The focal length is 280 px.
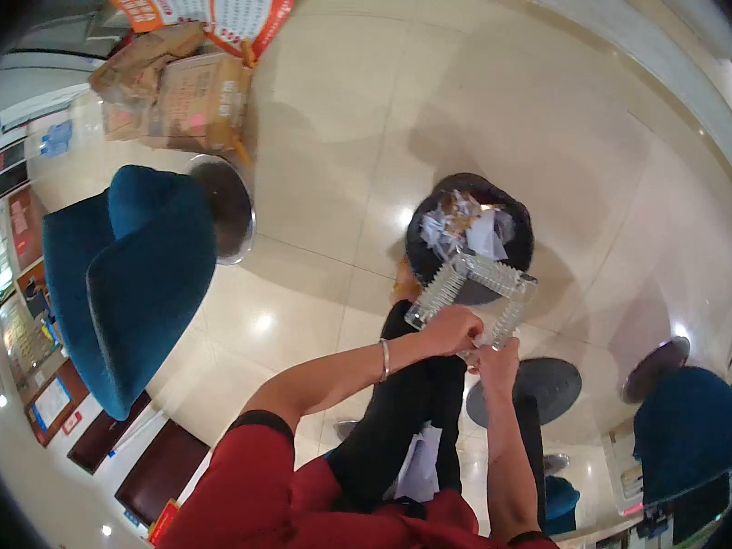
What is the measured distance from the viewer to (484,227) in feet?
1.827

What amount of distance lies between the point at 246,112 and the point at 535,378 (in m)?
1.453

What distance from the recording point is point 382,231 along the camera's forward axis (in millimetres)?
854

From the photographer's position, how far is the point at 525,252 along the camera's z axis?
494 millimetres

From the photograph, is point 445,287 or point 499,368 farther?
point 445,287

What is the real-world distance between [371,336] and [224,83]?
101.9 cm

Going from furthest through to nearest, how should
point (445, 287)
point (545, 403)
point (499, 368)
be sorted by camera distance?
point (545, 403) → point (445, 287) → point (499, 368)

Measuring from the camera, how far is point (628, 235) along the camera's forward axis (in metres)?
0.571

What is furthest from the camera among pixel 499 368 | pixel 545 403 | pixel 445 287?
pixel 545 403

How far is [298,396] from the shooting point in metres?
0.296

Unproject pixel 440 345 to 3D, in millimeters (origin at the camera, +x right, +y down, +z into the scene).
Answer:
(102, 98, 368)

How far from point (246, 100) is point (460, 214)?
760mm

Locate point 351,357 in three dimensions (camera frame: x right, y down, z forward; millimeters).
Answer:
(-20, 107, 353)

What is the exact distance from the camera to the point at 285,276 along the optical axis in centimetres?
106.7

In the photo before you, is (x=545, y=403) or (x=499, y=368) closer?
(x=499, y=368)

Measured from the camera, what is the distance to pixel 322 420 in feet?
4.908

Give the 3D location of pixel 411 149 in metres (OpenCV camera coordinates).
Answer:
(0.124, -0.341, 0.712)

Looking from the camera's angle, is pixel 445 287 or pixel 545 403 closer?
pixel 445 287

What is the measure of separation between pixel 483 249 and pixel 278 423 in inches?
19.77

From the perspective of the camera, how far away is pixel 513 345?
1.271 feet

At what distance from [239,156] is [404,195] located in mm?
592

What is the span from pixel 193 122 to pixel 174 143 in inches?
5.53

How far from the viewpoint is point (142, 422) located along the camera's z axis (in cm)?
250.9
